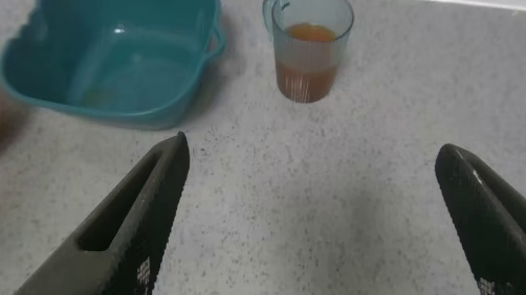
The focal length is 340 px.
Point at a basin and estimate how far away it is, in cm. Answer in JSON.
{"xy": [117, 46], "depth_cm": 45.3}
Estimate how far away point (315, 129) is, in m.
0.410
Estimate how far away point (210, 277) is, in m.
0.331
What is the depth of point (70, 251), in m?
0.075
